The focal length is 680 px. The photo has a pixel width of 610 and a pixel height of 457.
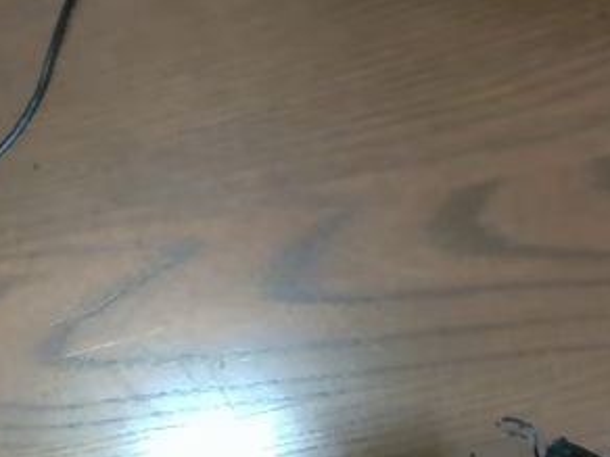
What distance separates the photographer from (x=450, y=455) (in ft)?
1.233

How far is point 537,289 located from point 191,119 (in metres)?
0.201

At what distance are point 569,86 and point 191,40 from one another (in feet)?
0.633

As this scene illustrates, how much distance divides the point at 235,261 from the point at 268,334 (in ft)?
0.145

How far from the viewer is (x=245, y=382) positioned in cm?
37.3

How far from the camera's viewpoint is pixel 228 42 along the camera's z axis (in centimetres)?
36.7

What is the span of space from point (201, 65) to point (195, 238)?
9.4cm

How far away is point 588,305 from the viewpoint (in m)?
0.374

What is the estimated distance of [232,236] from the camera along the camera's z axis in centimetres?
37.0

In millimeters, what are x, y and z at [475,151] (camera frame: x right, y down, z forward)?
(84, -39, 371)

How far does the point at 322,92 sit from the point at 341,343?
134mm

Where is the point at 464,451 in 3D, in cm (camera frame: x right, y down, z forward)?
(8.3, 12.0, 37.6)

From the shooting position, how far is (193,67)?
1.204ft

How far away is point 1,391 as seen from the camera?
37.1cm

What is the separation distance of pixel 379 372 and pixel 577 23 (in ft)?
0.659

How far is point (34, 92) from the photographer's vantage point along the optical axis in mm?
366

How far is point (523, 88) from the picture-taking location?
37.0cm

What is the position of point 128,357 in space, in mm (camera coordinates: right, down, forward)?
(-100, 74, 372)
